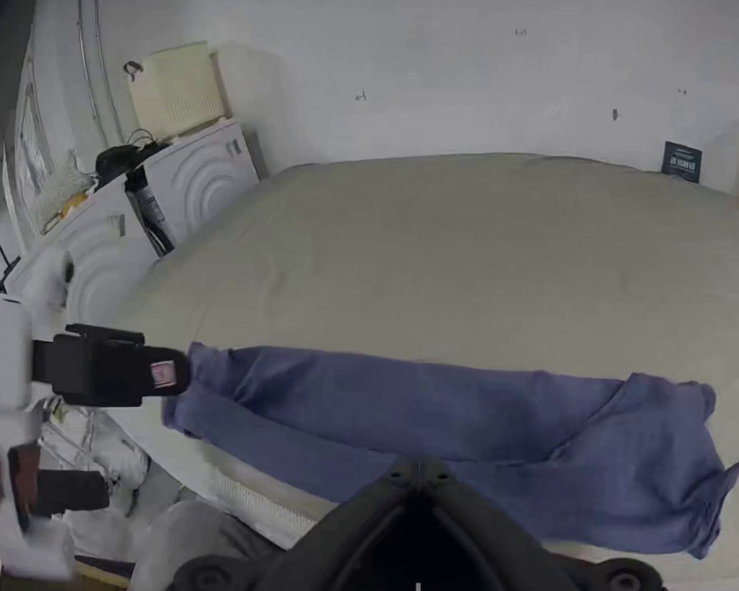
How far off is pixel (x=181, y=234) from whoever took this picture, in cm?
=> I'd estimate 108.5 centimetres.
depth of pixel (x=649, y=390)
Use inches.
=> The depth is 6.1 inches.
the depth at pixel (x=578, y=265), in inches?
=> It's about 15.0 inches away.
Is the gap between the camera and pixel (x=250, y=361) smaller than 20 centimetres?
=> nope
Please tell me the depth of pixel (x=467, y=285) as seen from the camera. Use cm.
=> It's about 40.2 centimetres away.
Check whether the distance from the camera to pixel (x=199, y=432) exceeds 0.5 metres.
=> nope
